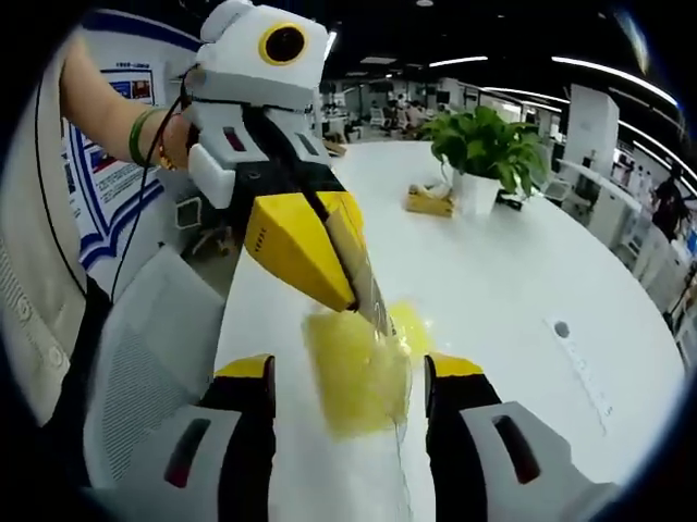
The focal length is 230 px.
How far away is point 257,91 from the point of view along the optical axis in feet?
0.327

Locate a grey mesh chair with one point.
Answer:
(142, 370)

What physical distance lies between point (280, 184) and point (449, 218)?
0.604 metres

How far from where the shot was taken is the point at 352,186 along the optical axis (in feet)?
2.698

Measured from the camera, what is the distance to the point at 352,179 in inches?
34.65

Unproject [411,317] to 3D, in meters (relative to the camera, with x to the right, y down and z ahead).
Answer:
(0.085, 0.084, 0.306)

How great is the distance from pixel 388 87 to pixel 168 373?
21.619 feet

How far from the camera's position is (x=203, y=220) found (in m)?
1.633

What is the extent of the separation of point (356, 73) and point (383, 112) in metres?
1.362

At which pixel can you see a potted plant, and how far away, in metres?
[485, 147], 0.453 metres

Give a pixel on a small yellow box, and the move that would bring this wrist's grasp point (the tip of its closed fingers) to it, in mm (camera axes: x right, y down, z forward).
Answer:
[428,200], offset (203, -209, 464)

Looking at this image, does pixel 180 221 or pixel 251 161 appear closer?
pixel 251 161

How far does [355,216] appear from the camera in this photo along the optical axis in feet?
0.325

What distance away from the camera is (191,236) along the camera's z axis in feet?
6.462

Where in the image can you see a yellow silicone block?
[354,370]

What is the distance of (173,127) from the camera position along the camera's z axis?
3.88 inches

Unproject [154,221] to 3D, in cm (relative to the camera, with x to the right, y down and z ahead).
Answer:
(-163.6, -29.7, 138.5)

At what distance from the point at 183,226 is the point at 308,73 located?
80.77 inches

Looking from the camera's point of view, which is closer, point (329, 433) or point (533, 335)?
point (329, 433)

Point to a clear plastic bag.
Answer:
[384,326]

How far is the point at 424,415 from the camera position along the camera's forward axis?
224 mm

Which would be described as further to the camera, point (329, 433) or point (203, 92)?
point (329, 433)
